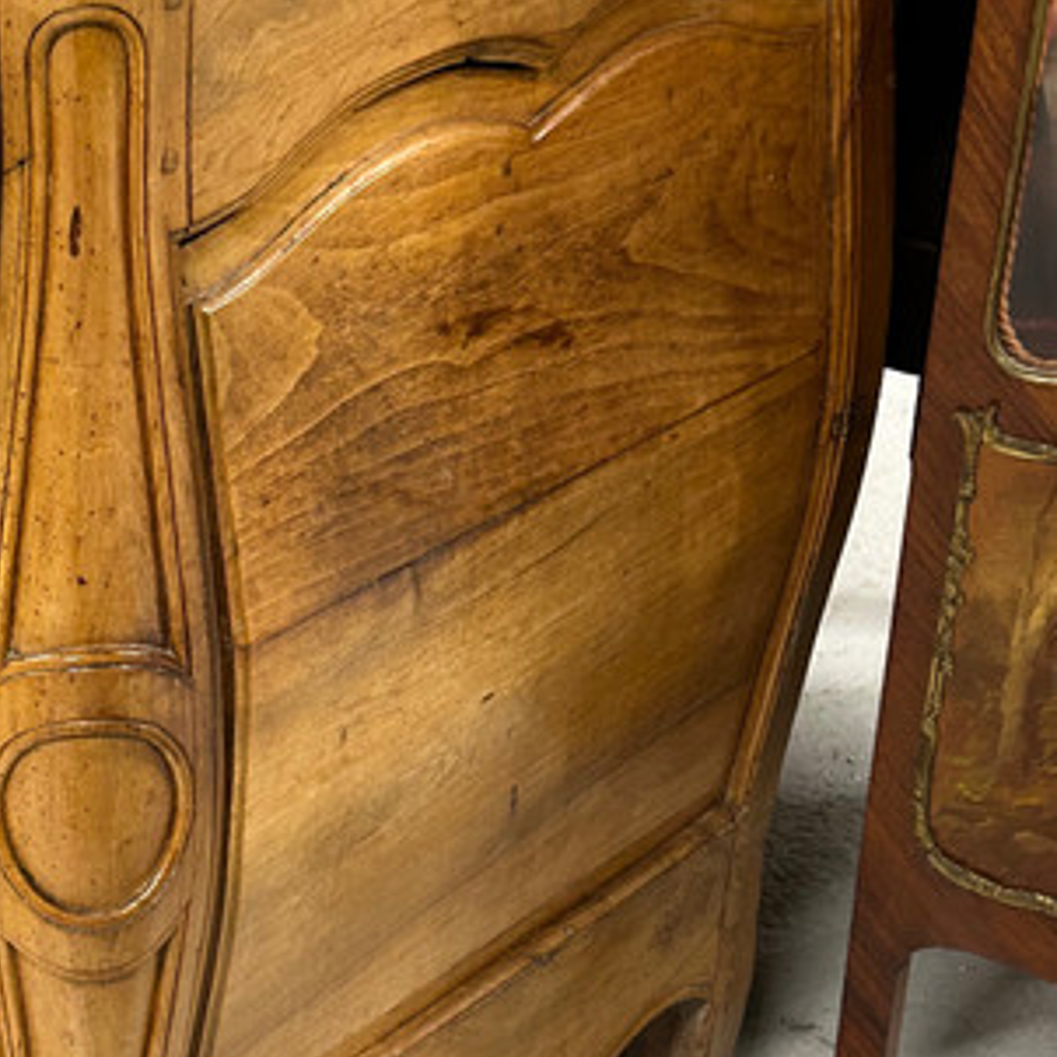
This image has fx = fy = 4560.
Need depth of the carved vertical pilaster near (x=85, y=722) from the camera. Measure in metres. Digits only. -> 1.987
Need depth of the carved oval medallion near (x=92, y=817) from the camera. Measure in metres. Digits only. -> 2.005
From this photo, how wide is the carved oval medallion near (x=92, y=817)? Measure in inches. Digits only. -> 3.5
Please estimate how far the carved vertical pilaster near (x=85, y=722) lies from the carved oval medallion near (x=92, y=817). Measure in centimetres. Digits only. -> 4.6
